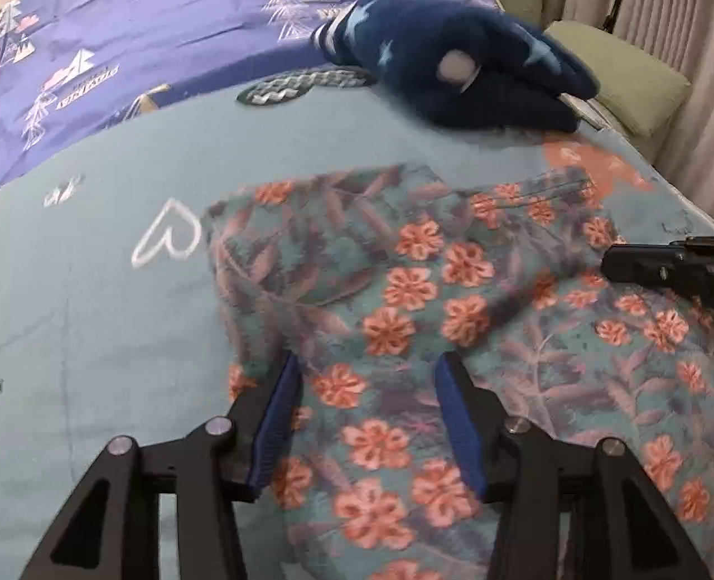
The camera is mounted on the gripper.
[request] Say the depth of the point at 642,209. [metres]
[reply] It's 0.20 metres away.
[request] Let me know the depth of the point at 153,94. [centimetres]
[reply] 40 centimetres.
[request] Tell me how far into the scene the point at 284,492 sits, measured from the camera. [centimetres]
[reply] It's about 9 centimetres away.
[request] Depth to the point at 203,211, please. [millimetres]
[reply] 176 millimetres from the camera.
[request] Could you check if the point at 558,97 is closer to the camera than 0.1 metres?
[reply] No
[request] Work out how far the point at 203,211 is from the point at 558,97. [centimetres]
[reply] That's roughly 31 centimetres.
